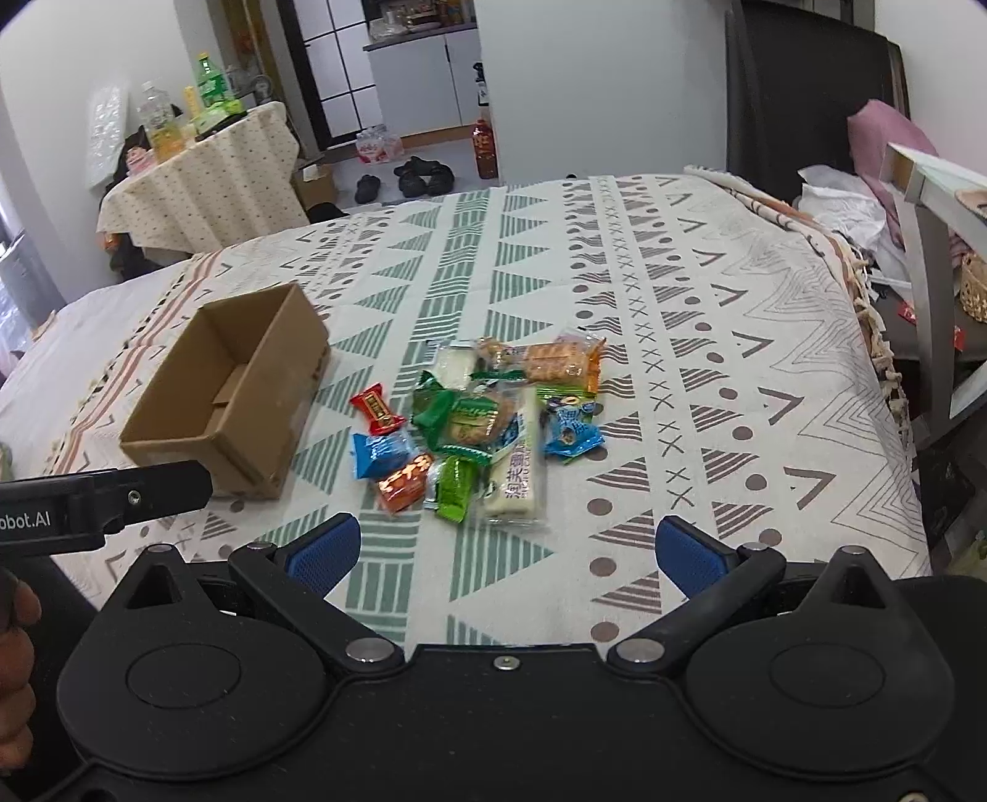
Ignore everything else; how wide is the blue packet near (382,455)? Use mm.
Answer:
32 mm.
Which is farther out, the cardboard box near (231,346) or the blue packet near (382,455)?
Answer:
The cardboard box.
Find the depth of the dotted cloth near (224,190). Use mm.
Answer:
856 mm.
